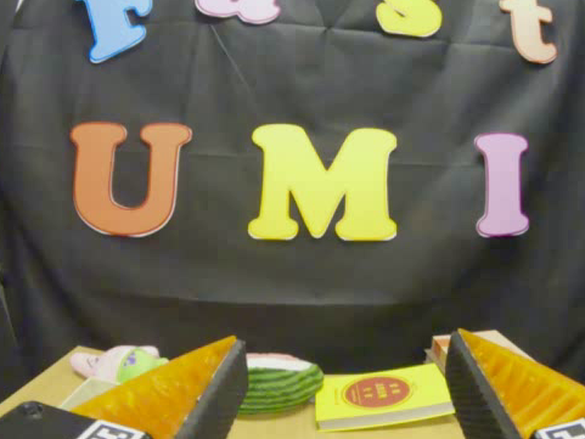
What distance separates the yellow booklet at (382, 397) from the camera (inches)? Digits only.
27.5

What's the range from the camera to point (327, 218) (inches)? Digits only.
36.7

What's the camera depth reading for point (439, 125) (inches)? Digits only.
36.6

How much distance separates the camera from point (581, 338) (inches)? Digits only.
37.3

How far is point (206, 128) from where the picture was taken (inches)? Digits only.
35.9

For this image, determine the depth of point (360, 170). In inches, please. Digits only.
36.8

